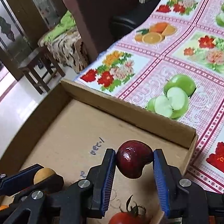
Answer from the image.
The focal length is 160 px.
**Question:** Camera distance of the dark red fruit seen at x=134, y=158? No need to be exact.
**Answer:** Around 11 centimetres.

